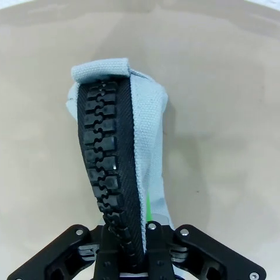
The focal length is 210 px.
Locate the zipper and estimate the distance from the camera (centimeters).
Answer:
(108,146), 7.4 centimeters

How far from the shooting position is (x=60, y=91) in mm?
185

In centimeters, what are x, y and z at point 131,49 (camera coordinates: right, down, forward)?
(-0.7, -7.6, 16.7)

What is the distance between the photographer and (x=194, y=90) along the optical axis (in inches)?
6.51

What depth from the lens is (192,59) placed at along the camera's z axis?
16.1 cm

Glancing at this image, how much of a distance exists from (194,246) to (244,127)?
0.114 m

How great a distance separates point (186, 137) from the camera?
0.570ft

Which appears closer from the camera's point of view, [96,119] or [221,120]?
[96,119]

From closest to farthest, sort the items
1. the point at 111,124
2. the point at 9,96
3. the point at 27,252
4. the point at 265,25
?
the point at 111,124 → the point at 265,25 → the point at 9,96 → the point at 27,252

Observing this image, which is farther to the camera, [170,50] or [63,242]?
[170,50]

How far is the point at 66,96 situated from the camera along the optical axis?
18.5 centimetres

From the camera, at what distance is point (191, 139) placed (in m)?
0.173

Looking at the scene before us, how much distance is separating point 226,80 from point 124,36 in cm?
9.2

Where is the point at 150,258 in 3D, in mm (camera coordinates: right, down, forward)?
(5, 49, 79)

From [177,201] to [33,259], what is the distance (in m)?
0.137

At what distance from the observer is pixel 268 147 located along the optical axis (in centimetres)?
16.2

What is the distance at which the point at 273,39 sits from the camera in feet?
0.470

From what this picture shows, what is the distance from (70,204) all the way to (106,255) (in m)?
0.141
